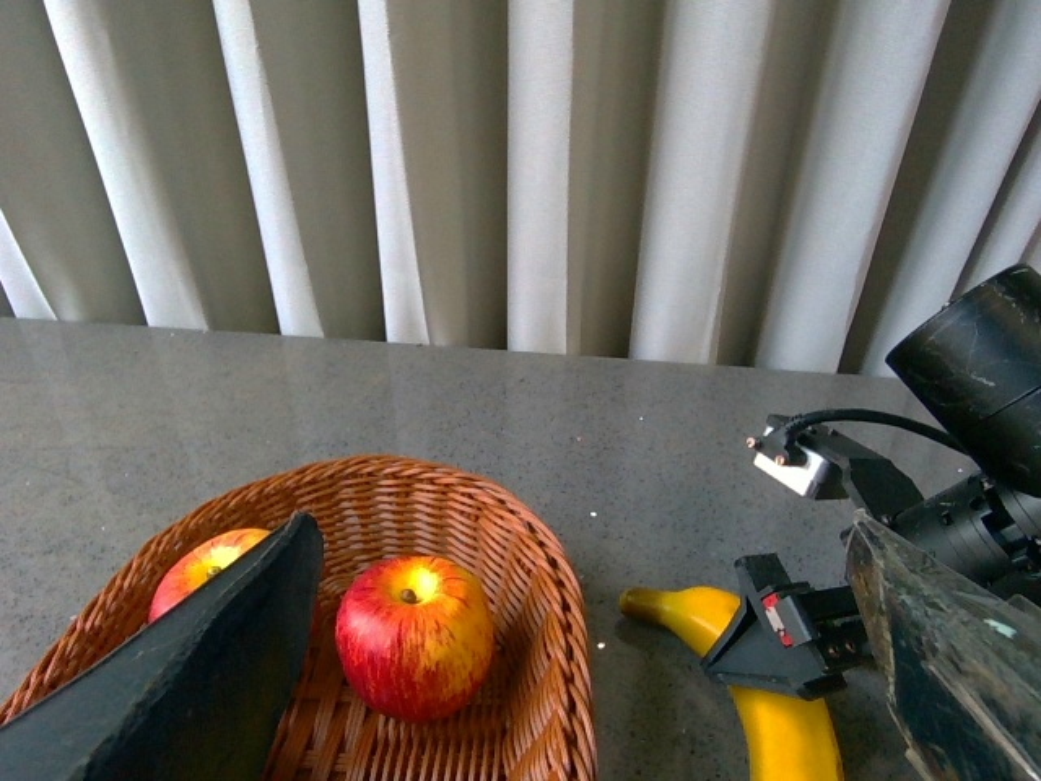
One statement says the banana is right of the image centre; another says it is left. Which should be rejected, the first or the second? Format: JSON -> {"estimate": "the second"}
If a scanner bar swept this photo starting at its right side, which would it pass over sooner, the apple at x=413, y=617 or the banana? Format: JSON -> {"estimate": "the banana"}
